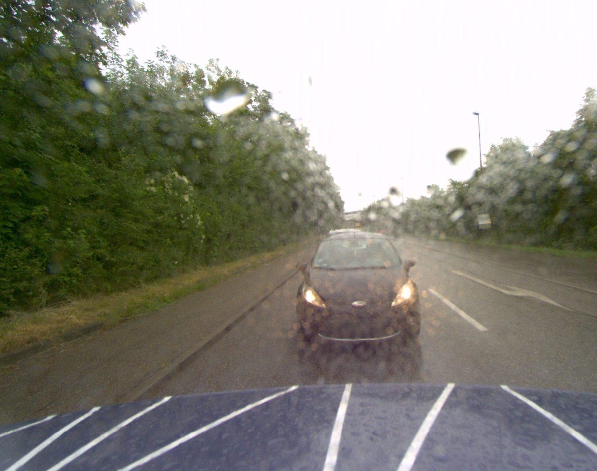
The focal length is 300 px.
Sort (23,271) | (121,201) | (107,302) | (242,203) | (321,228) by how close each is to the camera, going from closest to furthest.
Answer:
(23,271)
(107,302)
(121,201)
(242,203)
(321,228)

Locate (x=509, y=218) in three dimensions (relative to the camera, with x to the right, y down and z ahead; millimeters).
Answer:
(13643, -1078, 17524)

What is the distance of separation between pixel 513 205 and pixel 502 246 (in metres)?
2.78

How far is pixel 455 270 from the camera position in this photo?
10.1 m

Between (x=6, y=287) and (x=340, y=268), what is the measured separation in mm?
5222

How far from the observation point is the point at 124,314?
21.8 ft

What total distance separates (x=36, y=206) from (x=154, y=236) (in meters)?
3.04

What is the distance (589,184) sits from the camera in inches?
471

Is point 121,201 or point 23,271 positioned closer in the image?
point 23,271

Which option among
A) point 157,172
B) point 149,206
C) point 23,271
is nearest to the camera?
point 23,271

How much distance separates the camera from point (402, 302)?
11.9 ft

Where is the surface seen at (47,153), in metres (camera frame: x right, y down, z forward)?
(-5.63, -1.89, 8.04)

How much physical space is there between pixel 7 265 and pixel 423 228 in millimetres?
42816

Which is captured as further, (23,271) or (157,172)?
(157,172)

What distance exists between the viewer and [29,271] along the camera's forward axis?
18.7 ft

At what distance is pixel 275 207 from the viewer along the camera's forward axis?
81.8 feet

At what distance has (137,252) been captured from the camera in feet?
28.9

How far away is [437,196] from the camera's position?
3483cm

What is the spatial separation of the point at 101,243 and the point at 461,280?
9200 millimetres

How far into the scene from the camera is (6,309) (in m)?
5.38

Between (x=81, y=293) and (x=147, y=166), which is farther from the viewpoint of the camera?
(x=147, y=166)

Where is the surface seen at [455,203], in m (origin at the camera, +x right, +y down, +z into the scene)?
(15.92, -3.22, 28.23)

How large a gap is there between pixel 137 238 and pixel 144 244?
942 mm
